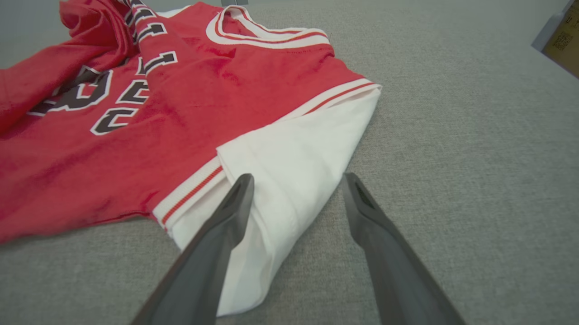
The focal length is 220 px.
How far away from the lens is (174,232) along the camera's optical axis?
0.345 feet

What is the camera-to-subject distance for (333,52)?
191 mm

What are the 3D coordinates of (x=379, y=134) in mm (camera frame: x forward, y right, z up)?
(147, 59, 17)

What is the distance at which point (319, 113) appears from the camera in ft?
0.469

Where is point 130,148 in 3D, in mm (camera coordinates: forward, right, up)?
(127, -92, 7)

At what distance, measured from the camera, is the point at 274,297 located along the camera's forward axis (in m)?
0.101

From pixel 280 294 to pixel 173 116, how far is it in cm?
11.6

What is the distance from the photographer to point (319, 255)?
109mm

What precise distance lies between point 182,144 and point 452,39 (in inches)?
10.88

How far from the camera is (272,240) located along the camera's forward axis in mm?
100

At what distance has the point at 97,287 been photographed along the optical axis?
4.07 inches

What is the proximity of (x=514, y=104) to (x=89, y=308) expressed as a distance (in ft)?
0.978

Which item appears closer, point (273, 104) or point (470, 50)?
point (273, 104)

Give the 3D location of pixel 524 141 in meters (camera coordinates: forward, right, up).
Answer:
(0.143, 0.158, 0.013)

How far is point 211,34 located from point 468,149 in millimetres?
232

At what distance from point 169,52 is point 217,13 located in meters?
0.135

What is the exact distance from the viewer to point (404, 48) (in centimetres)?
21.1

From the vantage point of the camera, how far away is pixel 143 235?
0.376ft

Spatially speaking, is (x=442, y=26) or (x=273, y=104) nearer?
(x=273, y=104)

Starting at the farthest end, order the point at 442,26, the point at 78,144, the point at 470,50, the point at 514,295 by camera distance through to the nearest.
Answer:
the point at 442,26 → the point at 470,50 → the point at 78,144 → the point at 514,295

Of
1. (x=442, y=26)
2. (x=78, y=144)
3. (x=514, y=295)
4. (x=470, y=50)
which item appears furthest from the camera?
(x=442, y=26)

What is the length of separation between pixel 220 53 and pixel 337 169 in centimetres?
14.6

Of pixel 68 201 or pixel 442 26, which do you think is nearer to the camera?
pixel 68 201
